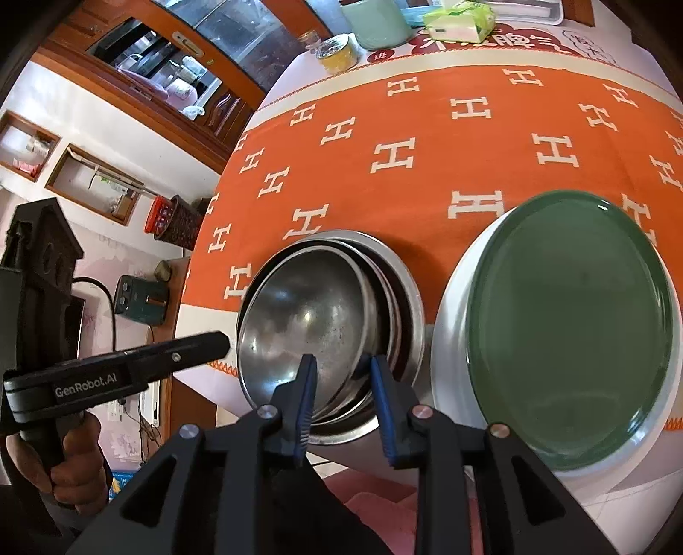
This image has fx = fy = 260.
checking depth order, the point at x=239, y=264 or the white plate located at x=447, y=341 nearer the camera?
white plate located at x=447, y=341

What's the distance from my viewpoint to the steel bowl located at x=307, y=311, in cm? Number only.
16.7

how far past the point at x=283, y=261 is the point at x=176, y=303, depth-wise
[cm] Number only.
96.4

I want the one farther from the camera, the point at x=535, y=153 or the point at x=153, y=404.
point at x=153, y=404

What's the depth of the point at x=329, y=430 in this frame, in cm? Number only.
15.1

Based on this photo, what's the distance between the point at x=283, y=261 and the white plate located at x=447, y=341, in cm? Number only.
12.5

